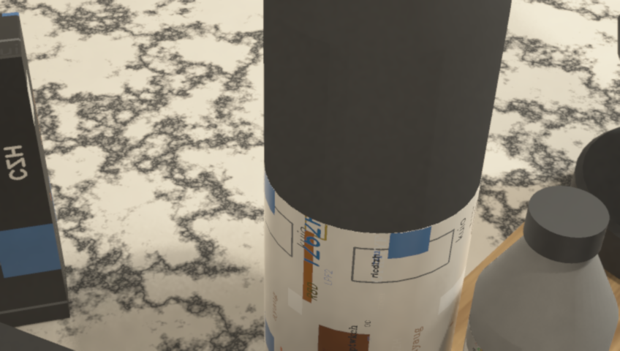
> Need depth of the surface at (393, 192) from the camera.
(A) 27.8 inches
(B) 13.6 inches
(B)
> The surface at (33, 170) or the surface at (423, 254): which one is nearer the camera?
(A) the surface at (33, 170)
(B) the surface at (423, 254)
(B)
> Who's closer to the camera, the surface at (216, 42) or the surface at (348, 7)?
(A) the surface at (216, 42)
(B) the surface at (348, 7)
(B)
> I need to know if the surface at (257, 244) is closer than 10 inches to the camera.
(A) No
(B) Yes
(A)
> Any idea how far the surface at (348, 7) is from the surface at (33, 170)?
(A) 8.5 inches
(B) 12.8 inches
(A)
